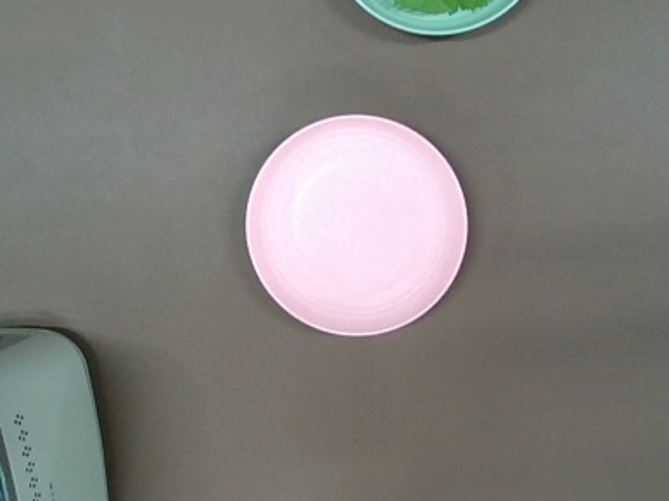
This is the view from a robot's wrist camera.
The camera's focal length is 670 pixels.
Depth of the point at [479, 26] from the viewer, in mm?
606
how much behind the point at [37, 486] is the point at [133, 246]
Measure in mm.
106
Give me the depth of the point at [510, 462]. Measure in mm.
645
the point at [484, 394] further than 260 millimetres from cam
yes
